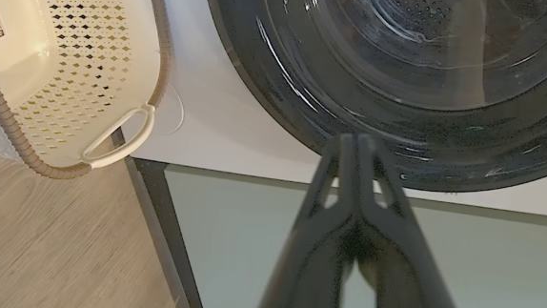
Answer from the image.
Question: I'd like to know the distance between the surface at (468, 153) and the surface at (326, 50). Use inches.
Answer: 7.7 in.

Question: Estimate depth: the surface at (468, 153). Use inches.
Answer: 19.5 in.

Question: Give me the depth of the surface at (28, 256). Use inches.
Answer: 25.5 in.

Question: How far does the surface at (326, 50) lie from the point of view of this shot? Use inches.
Answer: 20.4 in.

Question: Between the surface at (16, 186) and the surface at (402, 122), which is further from where the shot was taken?
Answer: The surface at (16, 186).

Question: How far off is the surface at (414, 155) from the surface at (28, 256)? Use inches.
Answer: 19.0 in.

Question: distance from camera to the surface at (525, 282)? Use inches.
Answer: 23.9 in.

